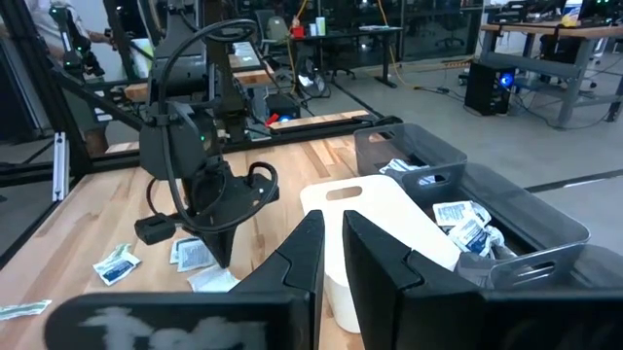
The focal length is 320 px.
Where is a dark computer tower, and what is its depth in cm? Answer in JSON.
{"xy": [492, 78], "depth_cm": 292.9}
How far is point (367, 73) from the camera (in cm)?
456.1
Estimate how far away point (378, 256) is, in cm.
7.2
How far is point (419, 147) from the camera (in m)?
0.646
